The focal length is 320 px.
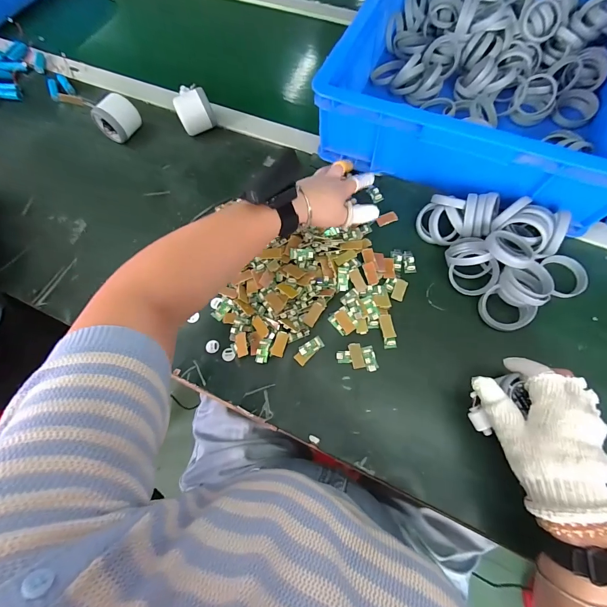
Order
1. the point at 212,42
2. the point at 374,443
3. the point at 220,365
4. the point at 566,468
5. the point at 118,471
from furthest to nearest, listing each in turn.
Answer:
1. the point at 212,42
2. the point at 220,365
3. the point at 374,443
4. the point at 566,468
5. the point at 118,471

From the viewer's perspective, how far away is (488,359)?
15.48 inches

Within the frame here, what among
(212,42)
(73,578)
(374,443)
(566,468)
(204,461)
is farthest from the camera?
(212,42)

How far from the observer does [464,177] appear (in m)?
0.456

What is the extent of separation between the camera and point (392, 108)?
0.395 metres

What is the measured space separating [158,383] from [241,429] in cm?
30.4

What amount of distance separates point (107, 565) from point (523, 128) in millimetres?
737

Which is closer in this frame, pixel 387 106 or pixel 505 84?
pixel 387 106

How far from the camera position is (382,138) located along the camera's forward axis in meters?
0.442

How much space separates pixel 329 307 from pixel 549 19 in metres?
0.635

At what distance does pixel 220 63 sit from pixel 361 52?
0.297 m

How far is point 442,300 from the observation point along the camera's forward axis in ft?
1.400

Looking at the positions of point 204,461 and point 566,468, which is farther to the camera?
point 204,461

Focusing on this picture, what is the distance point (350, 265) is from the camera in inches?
17.16

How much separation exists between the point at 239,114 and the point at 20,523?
0.614 meters

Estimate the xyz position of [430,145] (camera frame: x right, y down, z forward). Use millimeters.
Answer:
(165, -206, 411)

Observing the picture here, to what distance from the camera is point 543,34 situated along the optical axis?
0.550 meters

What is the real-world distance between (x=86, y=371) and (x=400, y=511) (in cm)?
47.0

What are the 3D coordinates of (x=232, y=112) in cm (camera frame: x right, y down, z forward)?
(-12.7, -34.3, 56.6)

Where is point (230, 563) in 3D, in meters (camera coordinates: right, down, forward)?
(-0.043, 0.153, 0.186)

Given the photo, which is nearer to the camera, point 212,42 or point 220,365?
point 220,365

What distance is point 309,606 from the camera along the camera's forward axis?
7.41 inches

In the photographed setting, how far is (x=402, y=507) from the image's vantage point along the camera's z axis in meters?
0.471
